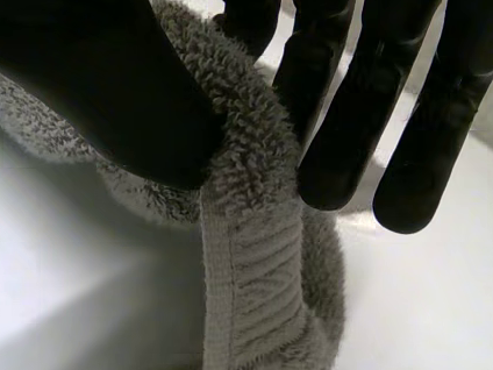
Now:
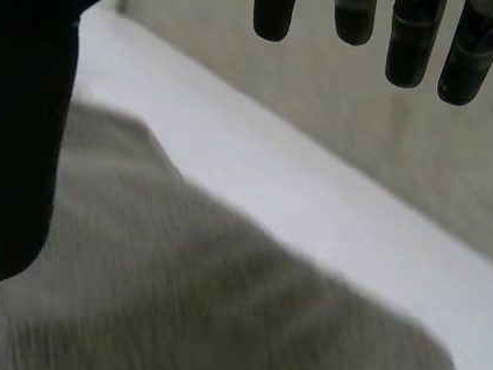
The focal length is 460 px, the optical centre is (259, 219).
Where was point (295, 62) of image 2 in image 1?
out of view
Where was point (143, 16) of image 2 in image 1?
out of view
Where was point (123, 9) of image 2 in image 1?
out of view
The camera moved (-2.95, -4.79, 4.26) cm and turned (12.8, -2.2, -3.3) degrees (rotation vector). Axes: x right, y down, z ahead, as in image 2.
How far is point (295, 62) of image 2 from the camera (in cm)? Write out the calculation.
In image 1: out of view, so can't triangulate
Estimated depth ≈ 72.5 cm
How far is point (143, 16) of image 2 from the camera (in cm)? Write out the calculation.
In image 1: out of view, so can't triangulate
Estimated depth ≈ 88.1 cm
